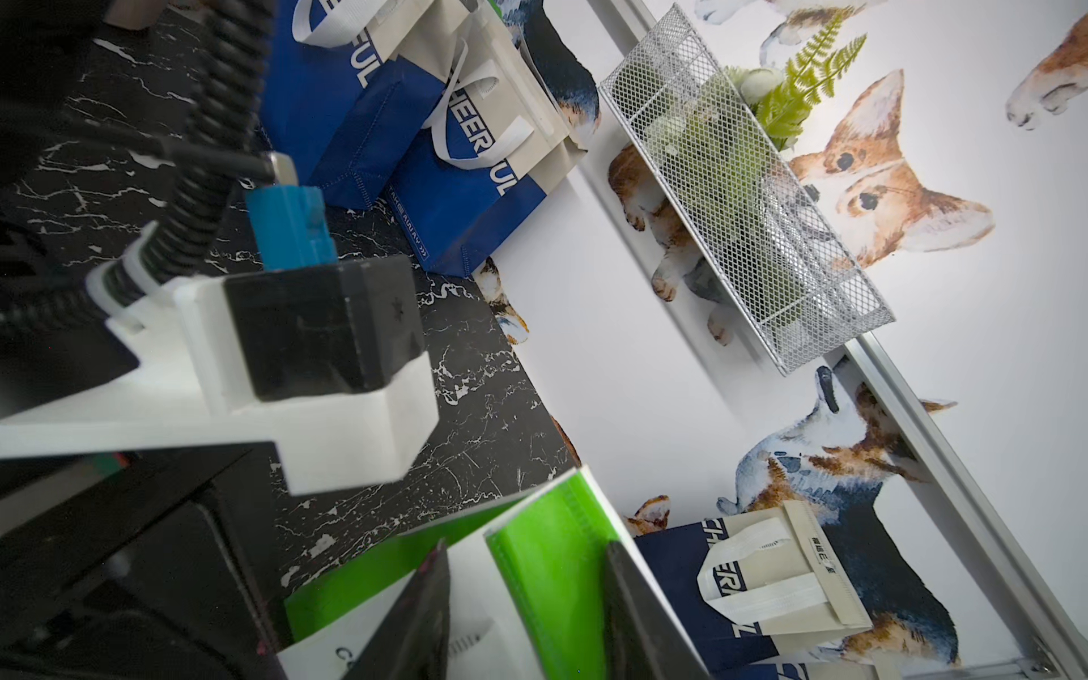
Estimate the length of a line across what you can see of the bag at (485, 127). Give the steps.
Actual size ≈ 26.3 cm
Opposite edges: (397, 218), (534, 77)
Size in the image = sqrt((534 - 397)^2 + (218 - 77)^2) = 197 px
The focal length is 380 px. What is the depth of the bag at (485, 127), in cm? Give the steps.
Depth = focal length * actual size / size in the image = 380 * 26.3 / 197 = 50.7 cm
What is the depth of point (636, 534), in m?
0.634
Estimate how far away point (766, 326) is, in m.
0.419
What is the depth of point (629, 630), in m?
0.073
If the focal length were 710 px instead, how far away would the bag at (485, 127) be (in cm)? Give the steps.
Depth = focal length * actual size / size in the image = 710 * 26.3 / 197 = 94.8 cm
